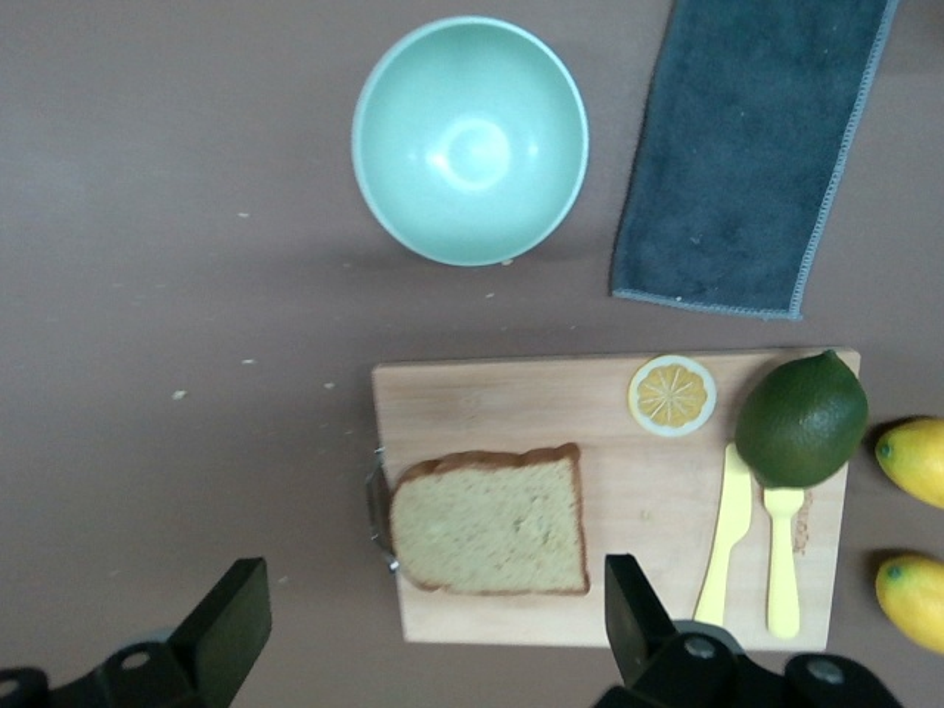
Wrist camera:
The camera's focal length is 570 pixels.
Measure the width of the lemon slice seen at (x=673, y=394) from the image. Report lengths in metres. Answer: Approx. 0.057 m.
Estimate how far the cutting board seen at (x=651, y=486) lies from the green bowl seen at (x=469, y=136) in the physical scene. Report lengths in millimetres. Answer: Approx. 272 mm.
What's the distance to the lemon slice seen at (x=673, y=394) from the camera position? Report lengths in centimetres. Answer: Approx. 39.0 cm.
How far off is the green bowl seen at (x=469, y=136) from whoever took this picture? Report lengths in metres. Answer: Approx. 0.361 m.
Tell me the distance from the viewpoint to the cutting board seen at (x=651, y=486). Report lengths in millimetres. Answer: Approx. 412 mm.
